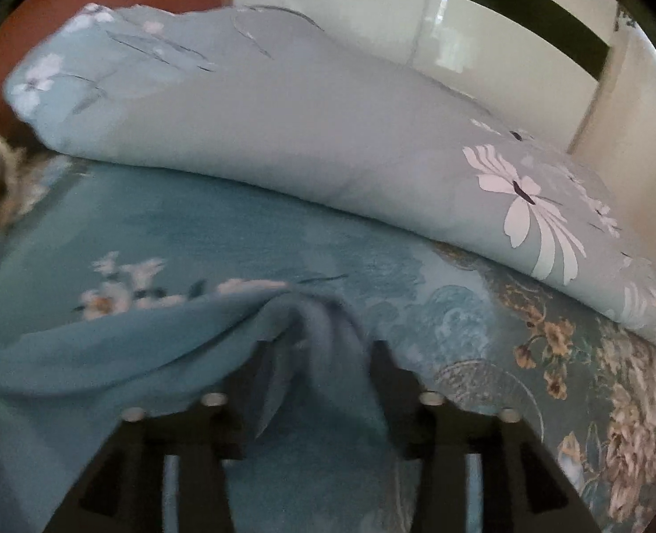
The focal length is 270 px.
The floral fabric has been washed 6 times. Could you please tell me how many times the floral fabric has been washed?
6 times
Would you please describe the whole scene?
A two-jawed black gripper is reaching towards a blue fabric with floral patterns in white, orange and brown. The far part of the fabric is folded over, showing a paler grey-blue side with white flowers. Behind it are a glossy pale surface with a dark band and a reddish-brown area at the upper left.
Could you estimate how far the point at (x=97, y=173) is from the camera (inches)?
about 11.6 inches
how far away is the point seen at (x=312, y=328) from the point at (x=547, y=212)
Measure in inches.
about 14.4 inches
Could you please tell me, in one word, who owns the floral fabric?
Unknown
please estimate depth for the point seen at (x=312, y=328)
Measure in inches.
about 8.1 inches
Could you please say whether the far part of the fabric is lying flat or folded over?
It is folded over.
